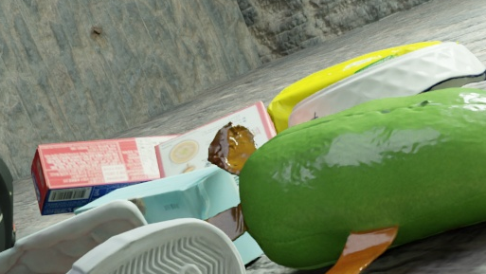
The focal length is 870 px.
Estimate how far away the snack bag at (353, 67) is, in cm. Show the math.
Opposite edges: (275, 130), (436, 40)
Physical size ~ 22.9 cm
Apparent size = sqrt((436 - 275)**2 + (130 - 40)**2) = 184 px
Depth = focal length * physical size / apparent size = 870 * 22.9 / 184 = 108.3 cm
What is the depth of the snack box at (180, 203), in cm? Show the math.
Opposite edges: (90, 203), (263, 255)
Physical size ~ 14.4 cm
Apparent size = sqrt((263 - 90)**2 + (255 - 203)**2) = 181 px
Depth = focal length * physical size / apparent size = 870 * 14.4 / 181 = 69.2 cm
